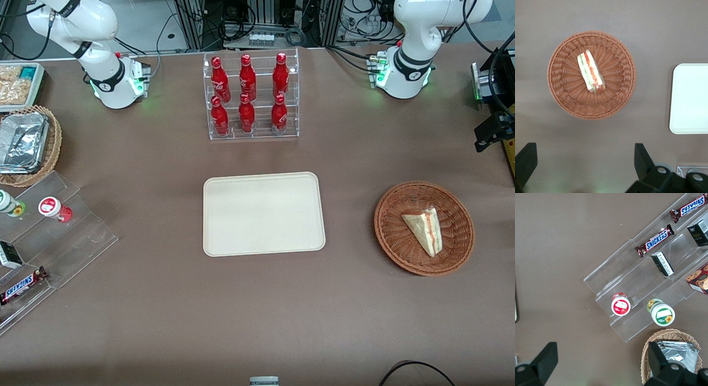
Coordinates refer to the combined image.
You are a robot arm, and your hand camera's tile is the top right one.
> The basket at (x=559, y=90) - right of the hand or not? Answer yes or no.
no
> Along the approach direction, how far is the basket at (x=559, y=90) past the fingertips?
around 42.2 centimeters
